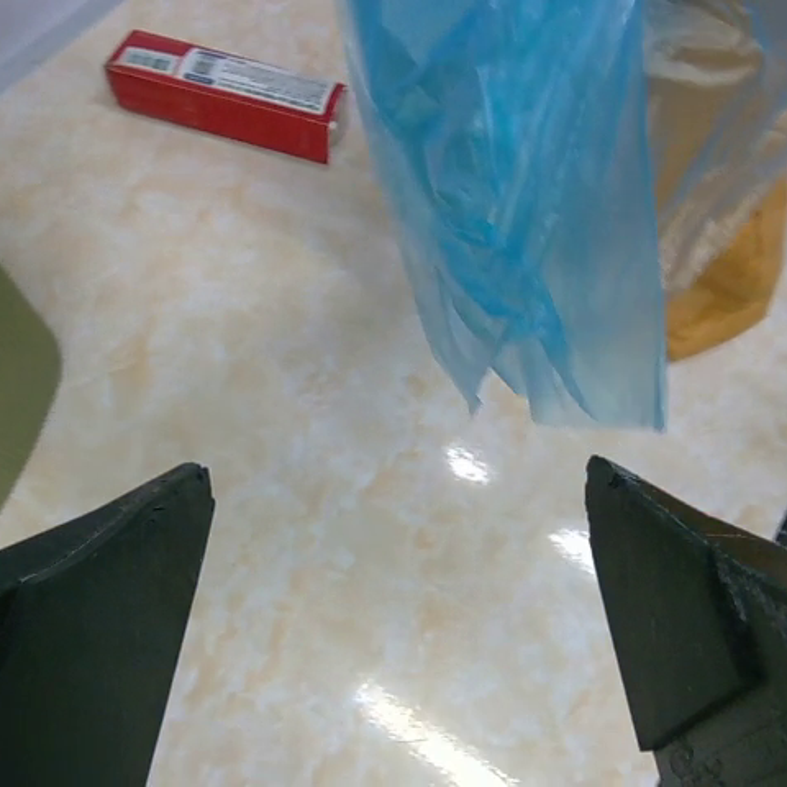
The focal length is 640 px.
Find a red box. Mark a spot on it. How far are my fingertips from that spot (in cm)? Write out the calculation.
Where the fingertips would meet: at (394, 477), depth ~ 14.9 cm
Red box: at (223, 94), depth ~ 49.5 cm
Forward = object depth - fingertip depth = 49.5 - 14.9 = 34.6 cm
Right of the fingertips ~ -13.0 cm
Down from the fingertips ~ -25.3 cm
Distance = sqrt(forward**2 + right**2 + down**2) = sqrt(34.6**2 + (-13.0)**2 + (-25.3)**2) = 44.8 cm
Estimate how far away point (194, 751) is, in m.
0.386
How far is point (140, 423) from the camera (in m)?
0.450
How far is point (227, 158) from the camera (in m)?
0.530
